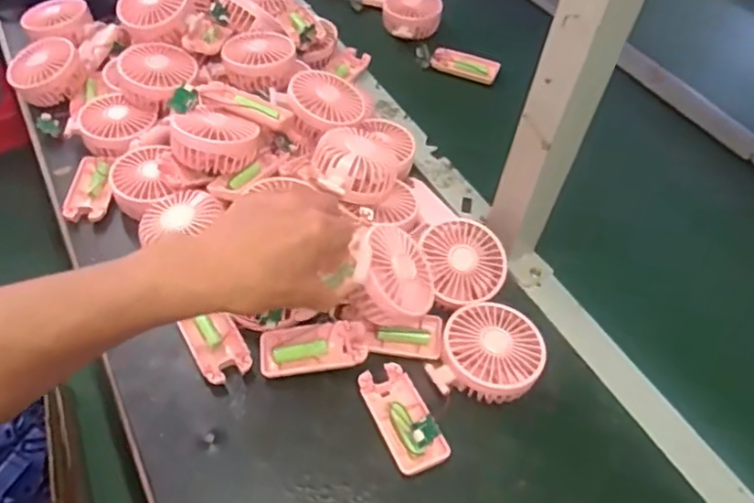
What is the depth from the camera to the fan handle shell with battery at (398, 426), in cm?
51.0
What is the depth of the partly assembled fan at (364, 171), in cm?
61.4
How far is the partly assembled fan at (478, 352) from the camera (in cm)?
53.9
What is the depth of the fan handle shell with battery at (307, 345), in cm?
54.4
